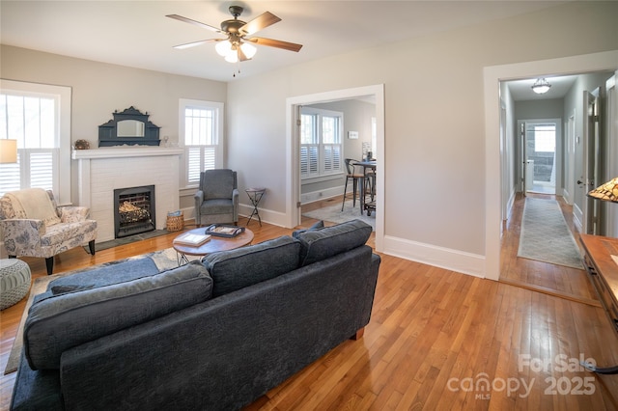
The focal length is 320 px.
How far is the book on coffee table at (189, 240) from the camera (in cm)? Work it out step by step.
Edges: (174, 238), (207, 241)
True size ≈ 32.6 cm
Size in pixels = √((207 − 174)² + (241 − 238)²) = 33 px
Distance from the camera = focal length × true size / size in pixels = 320 × 32.6 / 33 = 316.1 cm
